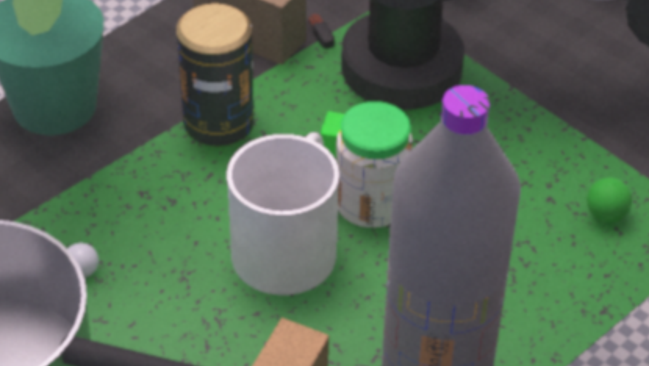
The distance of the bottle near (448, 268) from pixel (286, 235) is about 8.4 in.
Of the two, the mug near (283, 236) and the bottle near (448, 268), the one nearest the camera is the bottle.
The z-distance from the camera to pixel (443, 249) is 39.4 in.
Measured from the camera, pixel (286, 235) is 47.0 in away.
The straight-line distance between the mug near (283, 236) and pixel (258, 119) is 8.9 in.
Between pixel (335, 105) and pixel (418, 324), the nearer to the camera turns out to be pixel (418, 324).
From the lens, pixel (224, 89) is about 51.7 in away.
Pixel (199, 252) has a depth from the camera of 50.4 in.
